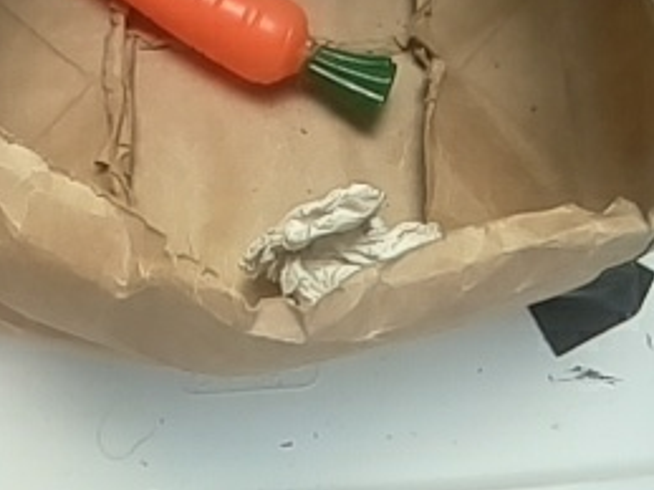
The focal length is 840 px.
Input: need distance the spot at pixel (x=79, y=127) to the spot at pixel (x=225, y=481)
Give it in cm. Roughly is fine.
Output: 14
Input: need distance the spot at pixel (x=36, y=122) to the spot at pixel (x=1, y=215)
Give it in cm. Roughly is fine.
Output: 14
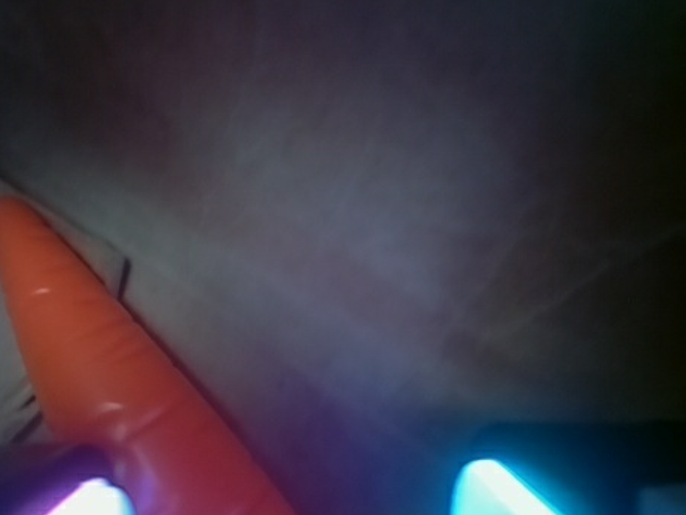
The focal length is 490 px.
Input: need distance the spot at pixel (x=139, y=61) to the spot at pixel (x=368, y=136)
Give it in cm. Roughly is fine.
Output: 4
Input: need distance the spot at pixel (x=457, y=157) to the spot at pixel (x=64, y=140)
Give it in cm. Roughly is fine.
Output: 7
